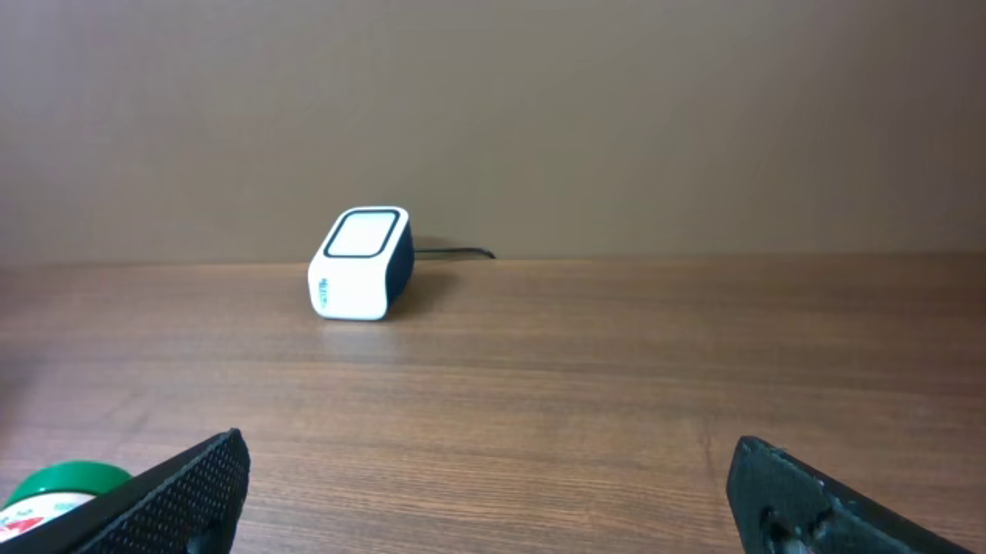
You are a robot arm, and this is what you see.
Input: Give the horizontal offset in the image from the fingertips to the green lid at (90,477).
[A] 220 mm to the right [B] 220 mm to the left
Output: [B]
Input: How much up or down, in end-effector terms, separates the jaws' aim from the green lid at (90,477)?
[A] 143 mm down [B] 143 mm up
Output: [A]
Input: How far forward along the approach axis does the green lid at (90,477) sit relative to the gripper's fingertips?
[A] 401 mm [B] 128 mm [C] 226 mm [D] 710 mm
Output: [B]
